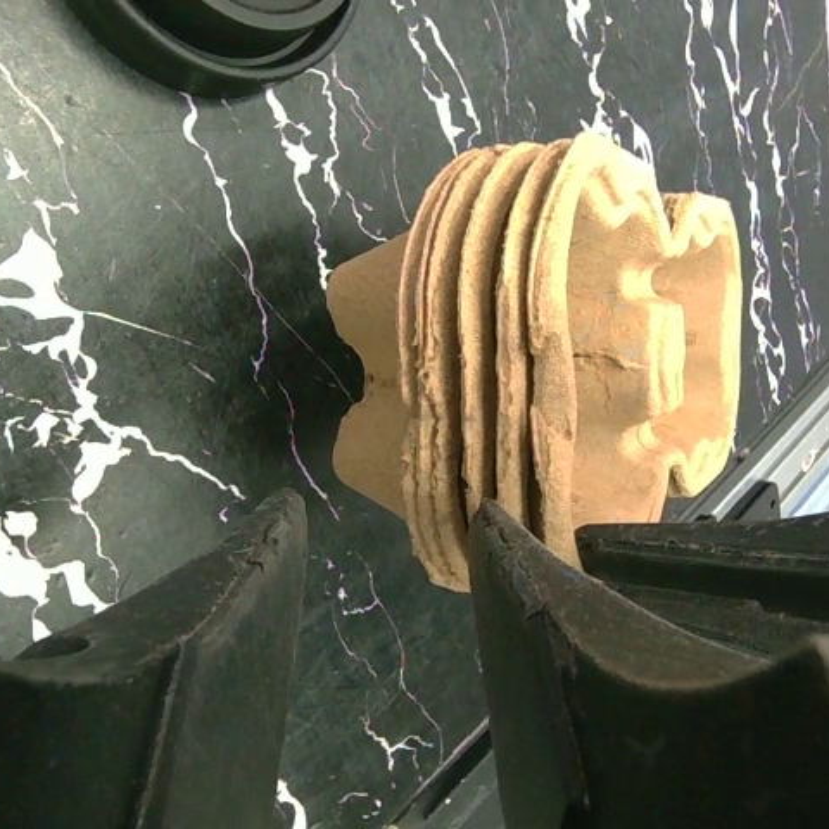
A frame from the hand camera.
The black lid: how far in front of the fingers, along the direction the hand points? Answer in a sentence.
Depth-wise, along the approach, the black lid lies in front of the fingers by 113 millimetres.
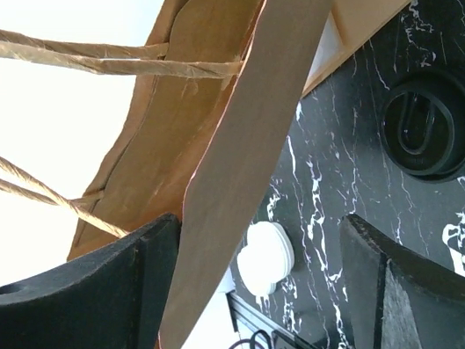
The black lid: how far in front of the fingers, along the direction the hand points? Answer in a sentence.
Depth-wise, along the approach, the black lid lies in front of the fingers by 118 millimetres.
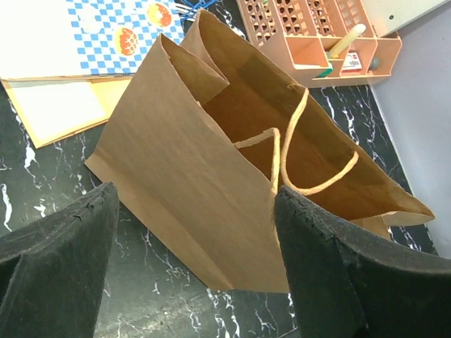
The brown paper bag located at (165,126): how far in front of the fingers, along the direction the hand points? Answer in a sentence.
Depth-wise, along the approach, the brown paper bag lies in front of the fingers by 116 millimetres.
